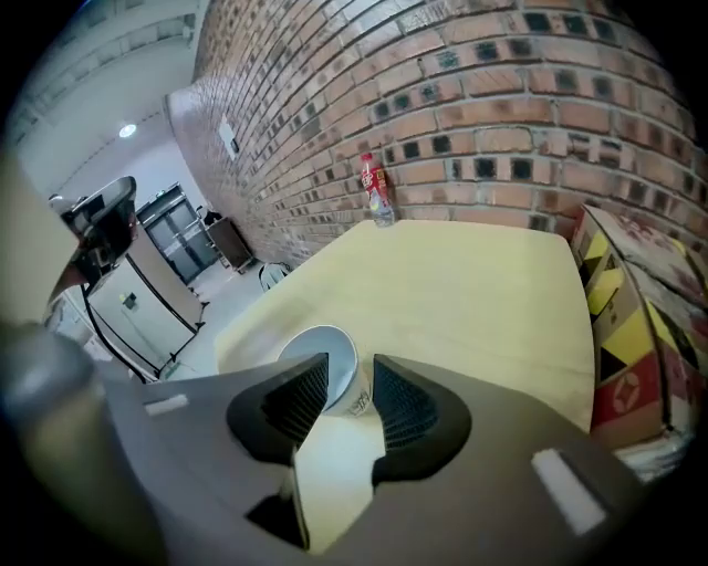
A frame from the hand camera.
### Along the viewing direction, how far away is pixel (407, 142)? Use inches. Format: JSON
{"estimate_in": 12.9}

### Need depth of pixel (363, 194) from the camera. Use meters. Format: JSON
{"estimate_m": 0.520}

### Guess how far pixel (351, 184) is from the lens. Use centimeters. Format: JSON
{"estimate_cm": 52.3}

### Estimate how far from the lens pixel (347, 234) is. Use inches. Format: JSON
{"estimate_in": 20.4}

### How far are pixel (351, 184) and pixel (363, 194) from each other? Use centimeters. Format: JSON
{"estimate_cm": 5.7}

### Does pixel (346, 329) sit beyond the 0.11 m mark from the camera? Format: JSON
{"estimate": true}

